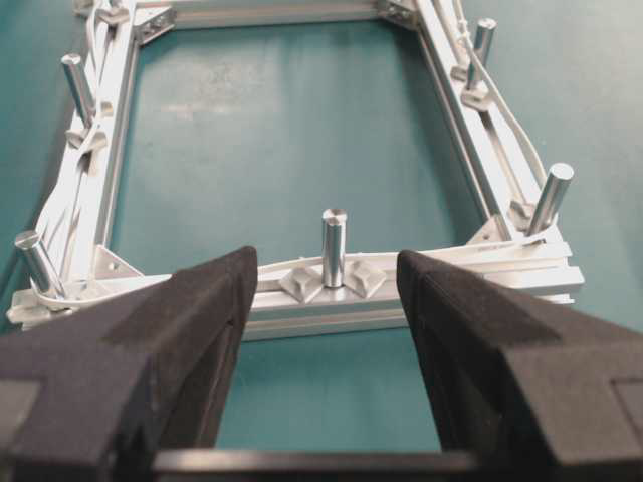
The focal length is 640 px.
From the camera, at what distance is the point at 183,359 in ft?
0.332

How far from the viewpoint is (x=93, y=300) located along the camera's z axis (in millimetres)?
335

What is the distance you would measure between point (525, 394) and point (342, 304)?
257mm

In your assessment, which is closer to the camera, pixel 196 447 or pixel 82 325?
pixel 82 325

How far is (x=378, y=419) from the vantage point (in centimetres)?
33.3

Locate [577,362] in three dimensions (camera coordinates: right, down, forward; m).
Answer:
(0.038, 0.018, 0.090)

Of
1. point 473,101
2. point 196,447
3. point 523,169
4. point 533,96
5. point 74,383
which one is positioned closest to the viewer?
point 74,383

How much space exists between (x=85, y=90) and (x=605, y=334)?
39.9 centimetres

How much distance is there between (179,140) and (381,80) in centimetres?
17.6

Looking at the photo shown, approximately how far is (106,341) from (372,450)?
0.255 metres

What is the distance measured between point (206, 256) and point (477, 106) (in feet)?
0.718

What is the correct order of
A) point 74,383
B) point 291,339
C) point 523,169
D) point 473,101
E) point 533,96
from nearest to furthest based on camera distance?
point 74,383
point 291,339
point 523,169
point 473,101
point 533,96

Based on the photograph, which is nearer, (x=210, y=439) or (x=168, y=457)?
(x=168, y=457)

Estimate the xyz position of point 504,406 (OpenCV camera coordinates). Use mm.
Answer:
(30, 26, 98)

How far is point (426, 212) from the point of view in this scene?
16.96 inches

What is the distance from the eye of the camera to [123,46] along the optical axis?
52.4 cm

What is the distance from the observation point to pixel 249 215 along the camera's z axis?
1.414ft

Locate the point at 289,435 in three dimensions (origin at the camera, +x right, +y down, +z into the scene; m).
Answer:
(-0.010, 0.102, 0.328)

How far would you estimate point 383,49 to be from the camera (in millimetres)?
565

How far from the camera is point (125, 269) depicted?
0.365m

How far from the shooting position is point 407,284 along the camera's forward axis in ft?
0.512

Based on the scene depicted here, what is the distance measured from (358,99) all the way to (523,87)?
0.137 metres

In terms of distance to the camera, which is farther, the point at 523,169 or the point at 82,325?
the point at 523,169
